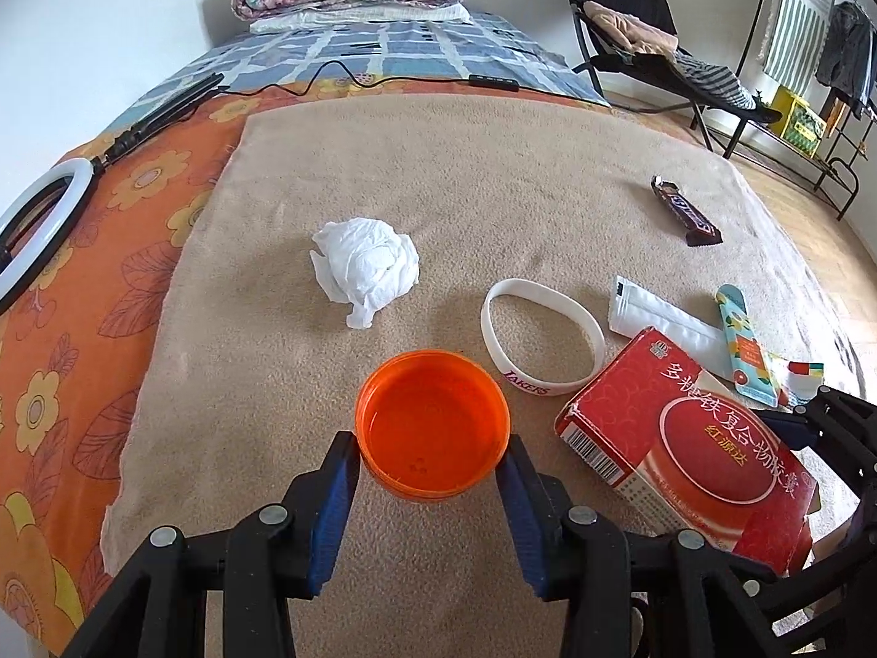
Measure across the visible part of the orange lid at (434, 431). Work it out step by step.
Actual span ≈ 4.3 cm
Endpoints: (408, 353), (455, 494)
Span in pixels = √((455 − 408)² + (494 − 353)²) = 149 px
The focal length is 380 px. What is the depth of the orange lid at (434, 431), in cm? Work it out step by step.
Distance from the camera = focal length × actual span ÷ span in pixels = 380 × 4.3 ÷ 149 = 11.0 cm
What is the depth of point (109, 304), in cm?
19.9
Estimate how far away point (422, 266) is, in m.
0.21
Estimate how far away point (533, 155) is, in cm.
28.6
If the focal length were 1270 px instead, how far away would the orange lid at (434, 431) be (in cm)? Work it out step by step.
Distance from the camera = focal length × actual span ÷ span in pixels = 1270 × 4.3 ÷ 149 = 36.7 cm
